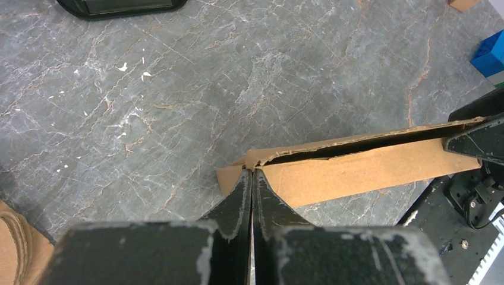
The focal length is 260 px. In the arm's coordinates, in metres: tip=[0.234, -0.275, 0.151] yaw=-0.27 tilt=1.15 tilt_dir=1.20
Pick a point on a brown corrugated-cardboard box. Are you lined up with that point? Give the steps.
Brown corrugated-cardboard box: at (27, 247)
Where the gripper would land if lowered straight down: (224, 191)
Gap right in the image ≈ -0.164 m
Gap up in the image ≈ -0.049 m
Image right, in the arm's axes = (cos(yaw), sin(yaw)) = (cos(-0.27), sin(-0.27)) = (0.964, -0.267)
Image up, in the arm's axes = (-sin(yaw), cos(yaw)) = (0.267, 0.964)
Move = gap right × image right + gap up × image up = -0.164 × (0.964, -0.267) + (-0.049) × (0.267, 0.964) = (-0.171, -0.003) m
Goal = tip + move = (0.234, -0.275) + (-0.171, -0.003) = (0.063, -0.278) m
Distance to move = √((-0.171)² + (-0.003)²) = 0.171 m
Lined up (within 0.02 m)? 0.171 ≥ 0.02, so no
